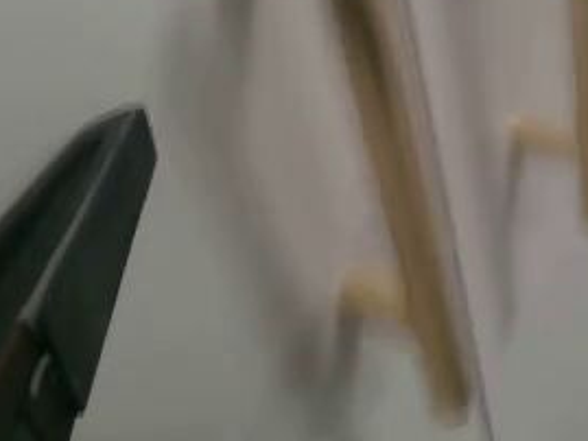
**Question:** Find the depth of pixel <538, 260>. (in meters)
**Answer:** 0.257 meters

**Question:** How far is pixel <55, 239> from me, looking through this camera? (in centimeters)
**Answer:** 9.4 centimeters

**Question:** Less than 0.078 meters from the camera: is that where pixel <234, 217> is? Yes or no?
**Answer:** No

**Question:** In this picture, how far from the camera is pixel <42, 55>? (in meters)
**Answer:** 0.112 meters

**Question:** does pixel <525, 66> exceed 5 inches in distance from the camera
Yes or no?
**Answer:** Yes

